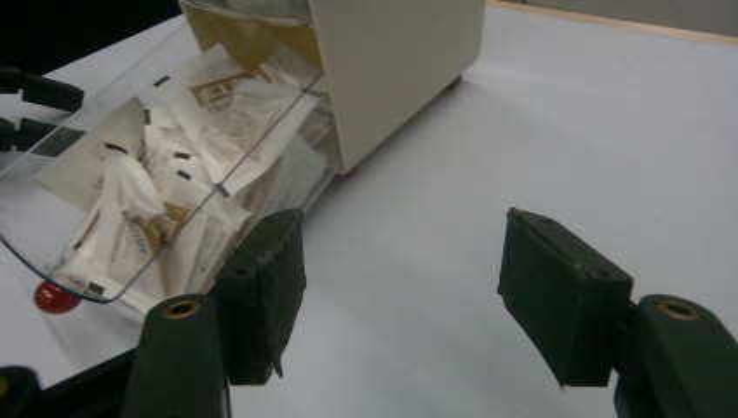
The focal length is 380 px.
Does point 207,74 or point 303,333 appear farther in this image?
point 207,74

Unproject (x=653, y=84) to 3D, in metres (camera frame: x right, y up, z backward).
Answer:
(0.212, 0.092, -0.278)

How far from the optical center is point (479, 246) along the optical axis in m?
0.199

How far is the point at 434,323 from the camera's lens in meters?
0.174

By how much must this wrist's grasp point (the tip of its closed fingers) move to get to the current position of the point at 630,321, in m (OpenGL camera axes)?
(0.038, -0.014, 0.045)

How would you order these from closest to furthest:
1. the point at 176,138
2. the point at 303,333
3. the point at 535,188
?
the point at 303,333
the point at 176,138
the point at 535,188

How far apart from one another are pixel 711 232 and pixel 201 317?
24.0 centimetres

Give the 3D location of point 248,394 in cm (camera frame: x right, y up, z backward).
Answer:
(-5.2, -8.0, -16.2)

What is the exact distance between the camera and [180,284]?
16.0 centimetres

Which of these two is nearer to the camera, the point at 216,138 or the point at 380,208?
the point at 216,138

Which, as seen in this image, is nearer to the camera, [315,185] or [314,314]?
[314,314]

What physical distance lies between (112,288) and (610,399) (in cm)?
21.2

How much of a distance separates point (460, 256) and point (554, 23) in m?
0.286

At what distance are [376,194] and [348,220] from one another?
0.082 feet

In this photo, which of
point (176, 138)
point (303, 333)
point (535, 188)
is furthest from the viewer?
point (535, 188)

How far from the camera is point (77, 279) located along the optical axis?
173mm

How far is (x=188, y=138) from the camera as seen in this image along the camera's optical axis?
195 mm

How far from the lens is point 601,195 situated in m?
0.214

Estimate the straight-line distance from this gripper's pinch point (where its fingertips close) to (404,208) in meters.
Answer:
0.111

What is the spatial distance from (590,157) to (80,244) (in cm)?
28.8

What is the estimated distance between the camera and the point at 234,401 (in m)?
0.160

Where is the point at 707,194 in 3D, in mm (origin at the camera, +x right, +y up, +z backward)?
(187, 8, -207)

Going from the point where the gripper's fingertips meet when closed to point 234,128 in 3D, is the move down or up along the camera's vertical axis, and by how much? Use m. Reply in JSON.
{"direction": "up", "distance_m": 0.045}

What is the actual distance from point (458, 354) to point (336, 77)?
0.137m

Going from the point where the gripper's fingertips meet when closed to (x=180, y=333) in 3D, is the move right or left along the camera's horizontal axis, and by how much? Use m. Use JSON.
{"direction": "left", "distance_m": 0.039}

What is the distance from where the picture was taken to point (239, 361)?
7.2 cm

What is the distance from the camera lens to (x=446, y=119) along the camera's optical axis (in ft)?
0.898
